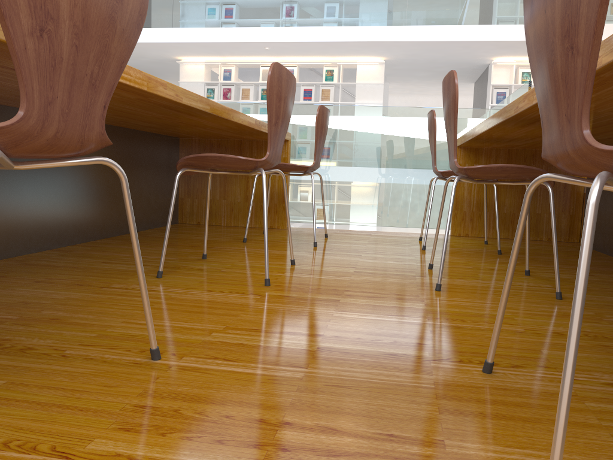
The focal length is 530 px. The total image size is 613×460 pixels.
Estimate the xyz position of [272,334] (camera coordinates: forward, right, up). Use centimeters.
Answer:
(116, -7, -23)

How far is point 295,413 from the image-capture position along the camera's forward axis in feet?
2.56

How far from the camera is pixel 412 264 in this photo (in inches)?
85.8

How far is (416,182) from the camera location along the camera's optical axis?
11.1ft

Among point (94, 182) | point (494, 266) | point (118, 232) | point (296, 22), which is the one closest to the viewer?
point (494, 266)

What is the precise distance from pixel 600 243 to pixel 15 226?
277cm

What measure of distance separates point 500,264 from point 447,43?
632 cm

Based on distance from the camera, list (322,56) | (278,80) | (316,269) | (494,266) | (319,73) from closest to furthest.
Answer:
(278,80)
(316,269)
(494,266)
(322,56)
(319,73)

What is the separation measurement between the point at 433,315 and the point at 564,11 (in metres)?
0.88

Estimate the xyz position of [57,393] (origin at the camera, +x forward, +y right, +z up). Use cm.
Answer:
(82, -38, -25)

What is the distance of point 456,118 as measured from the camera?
167 cm

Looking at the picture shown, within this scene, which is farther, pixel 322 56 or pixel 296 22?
pixel 322 56

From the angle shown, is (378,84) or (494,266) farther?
(378,84)

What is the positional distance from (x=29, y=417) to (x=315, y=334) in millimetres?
593

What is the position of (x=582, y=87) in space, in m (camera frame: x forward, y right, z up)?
(0.63, 0.33, 0.17)

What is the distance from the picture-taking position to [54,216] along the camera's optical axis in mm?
2219

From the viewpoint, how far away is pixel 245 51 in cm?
874

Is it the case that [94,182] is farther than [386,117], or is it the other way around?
[386,117]

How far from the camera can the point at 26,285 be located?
1540 millimetres

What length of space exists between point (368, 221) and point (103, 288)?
2163mm

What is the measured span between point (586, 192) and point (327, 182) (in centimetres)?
153

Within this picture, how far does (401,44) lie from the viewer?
7.89 m

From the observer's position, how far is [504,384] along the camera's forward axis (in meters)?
0.92
